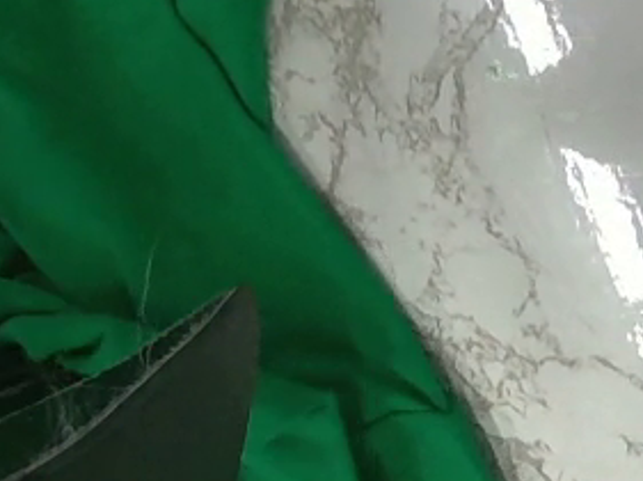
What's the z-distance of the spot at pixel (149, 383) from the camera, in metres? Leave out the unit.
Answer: 0.107
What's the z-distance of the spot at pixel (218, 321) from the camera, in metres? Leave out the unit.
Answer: 0.132
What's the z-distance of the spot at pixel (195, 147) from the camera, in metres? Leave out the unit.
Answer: 0.219
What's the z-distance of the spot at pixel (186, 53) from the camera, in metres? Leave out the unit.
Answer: 0.216
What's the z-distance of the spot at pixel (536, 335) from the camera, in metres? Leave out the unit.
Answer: 0.204
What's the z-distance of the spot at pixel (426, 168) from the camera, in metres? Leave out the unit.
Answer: 0.202
